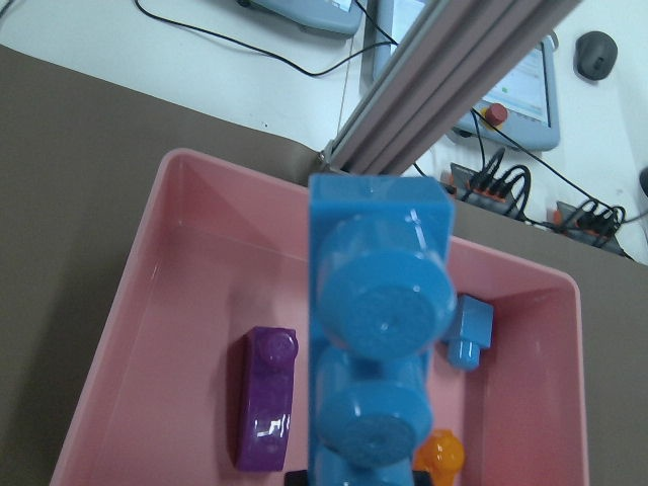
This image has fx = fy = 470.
The camera is separated from point [482, 448] by forty-one centimetres.
The vector from point [20, 16] to point [253, 462] has a length of fifty-two centimetres.
The camera is separated from point [143, 327] by thirty-five centimetres.
The real-world distance between point [482, 448] and point [122, 195] is approximately thirty-seven centimetres.
